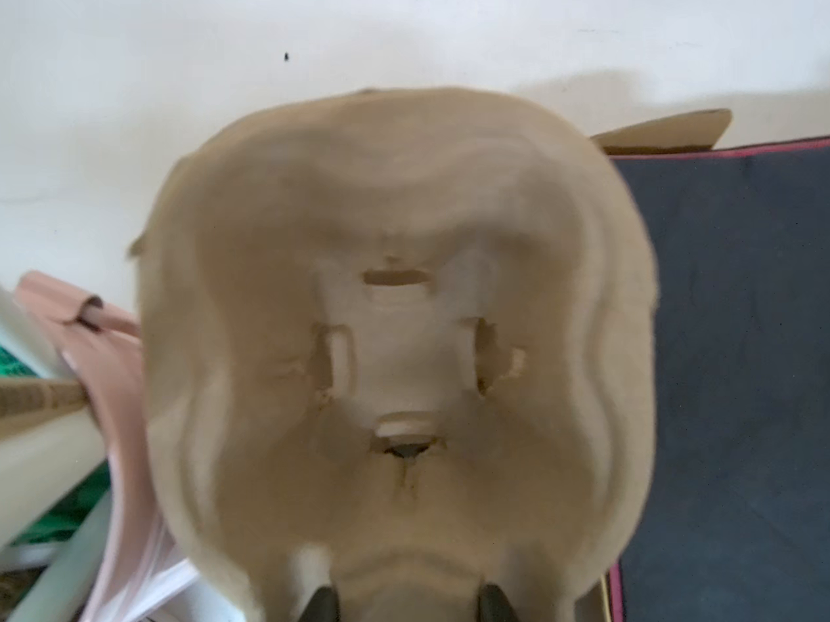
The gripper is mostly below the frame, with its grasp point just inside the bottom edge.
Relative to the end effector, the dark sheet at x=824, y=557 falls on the right.
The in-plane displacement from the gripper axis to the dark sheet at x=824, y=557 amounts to 133 millimeters to the right and 25 millimeters down.
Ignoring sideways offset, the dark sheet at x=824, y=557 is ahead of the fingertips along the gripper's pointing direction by 37 millimeters.
